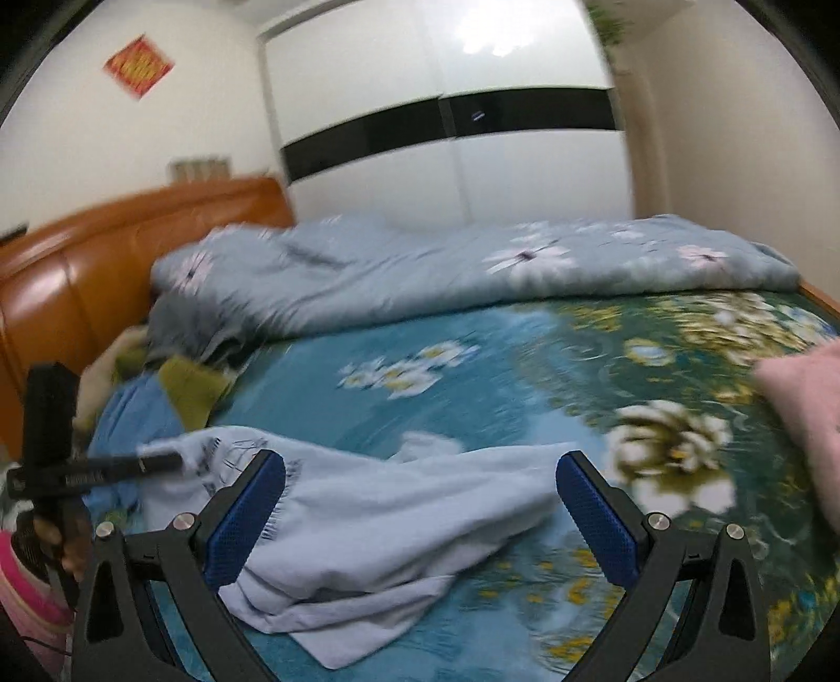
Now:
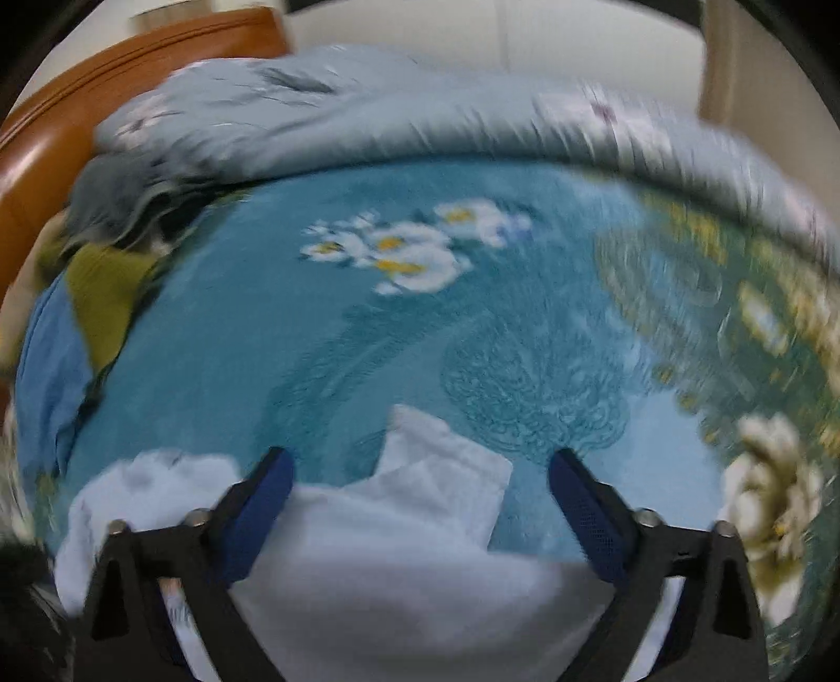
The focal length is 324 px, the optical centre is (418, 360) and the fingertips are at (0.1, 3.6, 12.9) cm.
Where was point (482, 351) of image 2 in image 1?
[446, 414]
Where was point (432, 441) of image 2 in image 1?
[420, 439]
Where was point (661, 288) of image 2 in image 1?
[557, 361]
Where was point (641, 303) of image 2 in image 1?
[542, 372]
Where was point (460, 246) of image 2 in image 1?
[434, 369]
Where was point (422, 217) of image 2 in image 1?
[411, 356]
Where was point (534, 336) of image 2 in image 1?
[475, 402]
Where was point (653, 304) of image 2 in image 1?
[550, 370]
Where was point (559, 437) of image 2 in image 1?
[488, 440]
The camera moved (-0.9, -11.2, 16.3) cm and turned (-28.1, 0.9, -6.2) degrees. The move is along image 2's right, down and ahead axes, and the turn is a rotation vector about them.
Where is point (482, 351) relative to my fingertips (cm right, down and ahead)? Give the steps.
Same point in image 1: (446, 414)
Lens distortion: small
With the camera's turn undone = (446, 414) rotated by (28.1, -0.9, 6.2) degrees = (445, 254)
Disparity in y = 254 - 351 = -97 px
Pixels from centre = 254 - 360 = -106 px
Depth = (focal length * move down - pixels from centre * move ahead) / disparity = (324 * (-11.2) - (-106) * 16.3) / (-97) = (-3628.8 - (-1727.8)) / (-97) = -1901 / (-97) = 19.6 cm
Right of the camera = (x - centre x) * depth / focal length = (482 - 418) * 19.6 / 324 = 3.9 cm
Down from the camera = (y - centre y) * depth / focal length = (351 - 360) * 19.6 / 324 = -0.5 cm
Offset = (right, down, depth) - fingertips = (3.9, -0.5, 19.6) - (0.1, 3.6, 12.9) = (3.8, -4.1, 6.7) cm
If I closed now, would that point be between the fingertips? no
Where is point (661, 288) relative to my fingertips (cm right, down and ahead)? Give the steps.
Same point in image 1: (557, 361)
Lens distortion: too large to triangulate
Depth by eye ≈ 20.7 cm
Right of the camera ≈ 20.1 cm
Down from the camera ≈ -6.0 cm
Offset = (right, down, depth) - fingertips = (20.1, -6.0, 20.7) - (0.1, 3.6, 12.9) = (20.0, -9.6, 7.8) cm
If I closed now, would that point be between the fingertips? no
